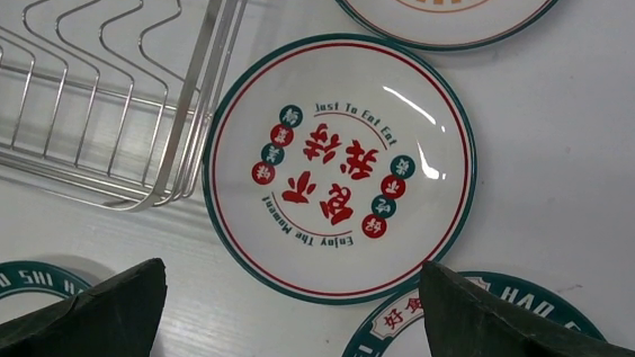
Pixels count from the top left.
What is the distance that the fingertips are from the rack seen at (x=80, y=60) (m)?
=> 0.334m
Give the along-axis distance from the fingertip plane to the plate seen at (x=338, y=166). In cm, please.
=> 16.7cm
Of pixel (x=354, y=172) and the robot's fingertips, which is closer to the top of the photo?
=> pixel (x=354, y=172)
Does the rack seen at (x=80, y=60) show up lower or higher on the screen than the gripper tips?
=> higher
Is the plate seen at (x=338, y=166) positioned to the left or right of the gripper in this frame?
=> right
